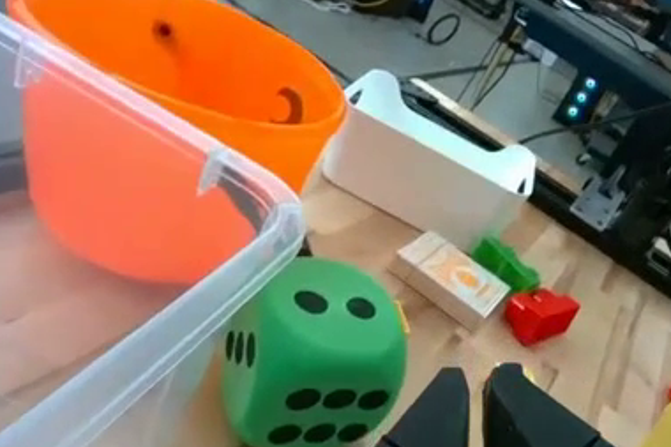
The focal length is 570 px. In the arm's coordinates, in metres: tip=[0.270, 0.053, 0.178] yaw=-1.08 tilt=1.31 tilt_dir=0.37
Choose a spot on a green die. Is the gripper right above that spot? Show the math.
Green die: pixel (315, 368)
Spot straight below the gripper: below the image
Error right in the image ≈ -0.009 m
Error up in the image ≈ 0.114 m
Image right, in the arm's axes = (cos(yaw), sin(yaw)) = (cos(-1.08), sin(-1.08)) = (0.471, -0.882)
Image up, in the arm's axes = (-sin(yaw), cos(yaw)) = (0.882, 0.471)
Move = error right * image right + error up * image up = -0.009 * (0.471, -0.882) + 0.114 * (0.882, 0.471) = (0.096, 0.062) m
Target = tip + move = (0.270, 0.053) + (0.096, 0.062) = (0.366, 0.115) m
Distance to move = sqrt(0.096^2 + 0.062^2) = 0.114 m
Lined up (within 0.02 m)? 0.114 >= 0.02, so no
